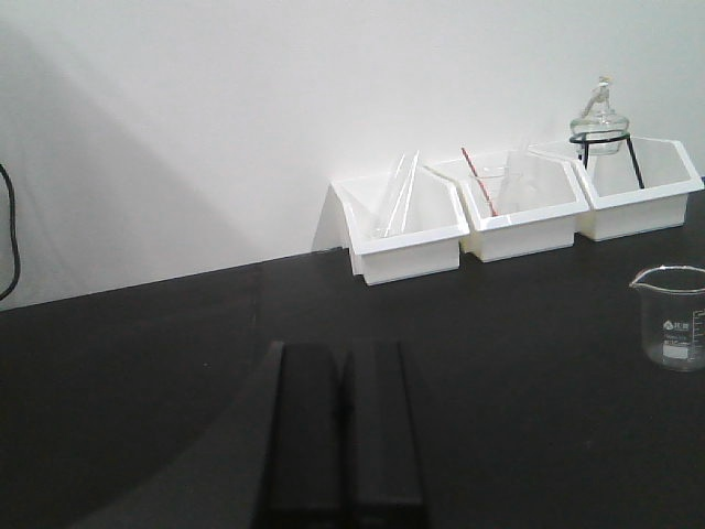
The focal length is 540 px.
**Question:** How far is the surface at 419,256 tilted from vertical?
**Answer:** Roughly 11 deg

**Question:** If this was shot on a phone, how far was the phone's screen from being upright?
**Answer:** Roughly 19 deg

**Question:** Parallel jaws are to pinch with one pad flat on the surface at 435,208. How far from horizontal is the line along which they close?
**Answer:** Roughly 9 deg

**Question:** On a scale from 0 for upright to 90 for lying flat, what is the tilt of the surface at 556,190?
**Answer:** Roughly 11 deg

